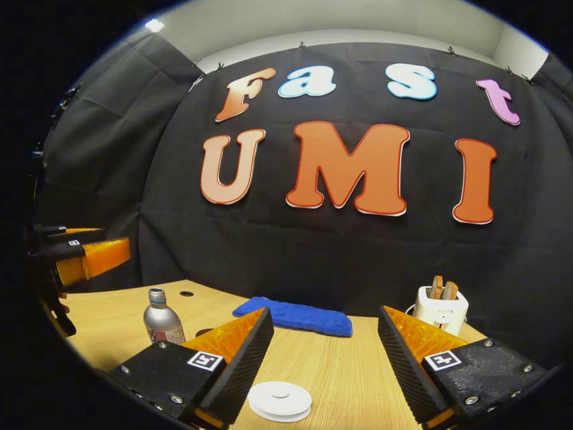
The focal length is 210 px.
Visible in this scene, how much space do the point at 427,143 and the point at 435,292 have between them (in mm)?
501

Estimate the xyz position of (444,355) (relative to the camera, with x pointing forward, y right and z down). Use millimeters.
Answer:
(50, 66, 73)

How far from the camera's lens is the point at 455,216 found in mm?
446

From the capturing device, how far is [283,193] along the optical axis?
0.68m

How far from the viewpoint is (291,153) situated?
672mm

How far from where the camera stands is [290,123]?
2.244 ft

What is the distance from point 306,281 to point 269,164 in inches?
18.58

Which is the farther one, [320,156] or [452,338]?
[320,156]

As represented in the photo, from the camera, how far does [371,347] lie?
0.40 m

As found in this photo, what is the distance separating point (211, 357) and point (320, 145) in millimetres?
668

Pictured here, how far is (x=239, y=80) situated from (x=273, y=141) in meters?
0.55

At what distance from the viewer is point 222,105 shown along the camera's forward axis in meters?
0.83

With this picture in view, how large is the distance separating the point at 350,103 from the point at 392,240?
1.815ft

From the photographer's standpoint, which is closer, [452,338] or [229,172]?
[452,338]

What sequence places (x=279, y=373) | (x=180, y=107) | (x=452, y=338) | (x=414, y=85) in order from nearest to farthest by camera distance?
(x=452, y=338)
(x=279, y=373)
(x=414, y=85)
(x=180, y=107)

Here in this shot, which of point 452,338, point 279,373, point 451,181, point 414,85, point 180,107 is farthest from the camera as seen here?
point 180,107

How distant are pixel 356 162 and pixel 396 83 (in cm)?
43.0

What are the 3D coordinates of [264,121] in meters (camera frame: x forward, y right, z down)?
(0.729, -0.102, -0.414)

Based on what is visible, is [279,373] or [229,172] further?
[229,172]

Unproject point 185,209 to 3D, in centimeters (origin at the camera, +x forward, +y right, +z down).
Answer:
(86.2, -46.8, -3.3)

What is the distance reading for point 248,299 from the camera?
0.74 m

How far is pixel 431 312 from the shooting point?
12.23 inches

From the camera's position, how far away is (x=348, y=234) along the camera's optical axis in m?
0.60
